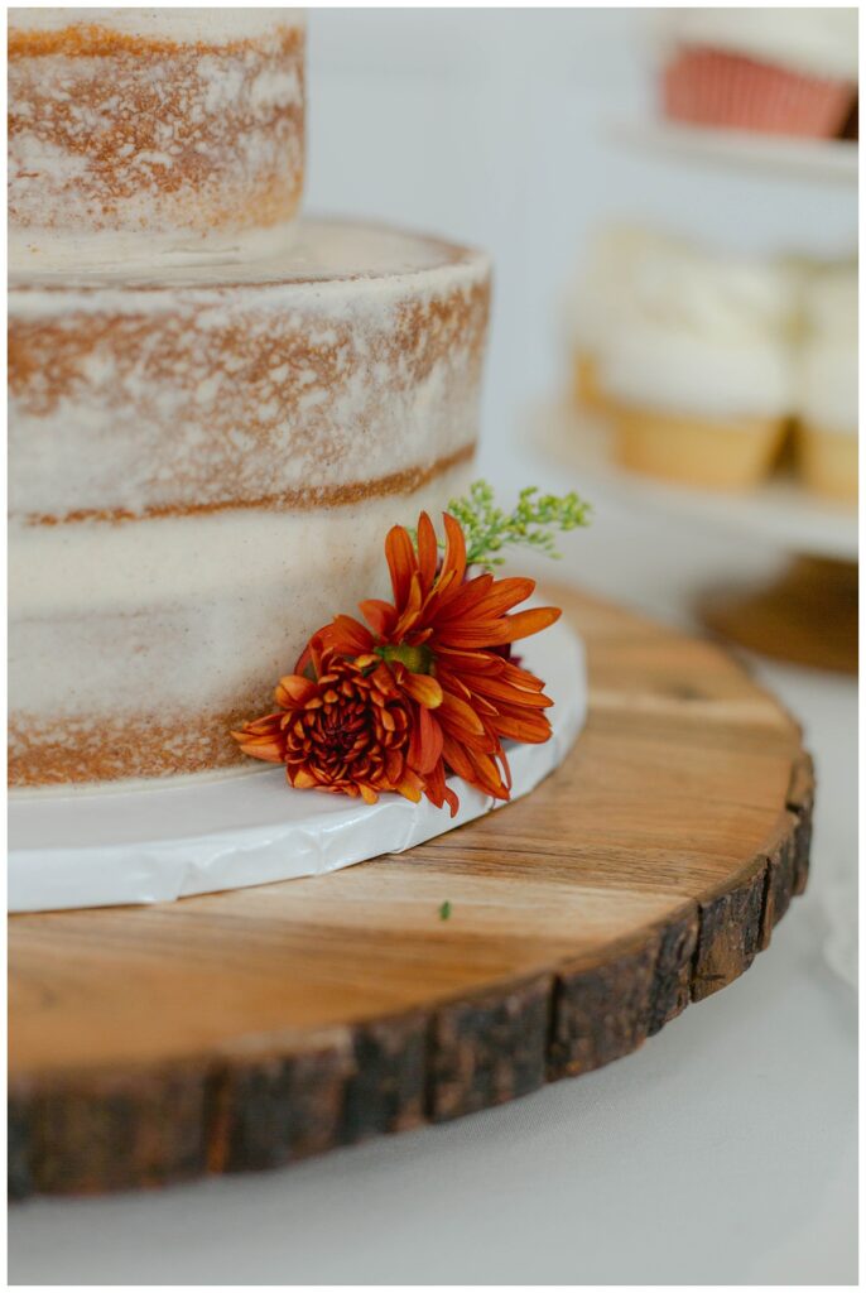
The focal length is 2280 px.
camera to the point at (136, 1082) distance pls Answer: ~481 millimeters
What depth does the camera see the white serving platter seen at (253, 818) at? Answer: ~568 millimeters
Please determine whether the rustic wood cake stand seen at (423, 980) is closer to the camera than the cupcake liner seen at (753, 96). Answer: yes
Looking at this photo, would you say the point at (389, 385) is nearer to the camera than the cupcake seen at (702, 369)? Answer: yes
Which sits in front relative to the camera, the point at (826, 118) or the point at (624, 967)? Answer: the point at (624, 967)
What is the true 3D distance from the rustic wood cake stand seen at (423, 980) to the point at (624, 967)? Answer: ~51 millimeters
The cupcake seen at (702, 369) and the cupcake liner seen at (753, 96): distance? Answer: ~112 millimeters
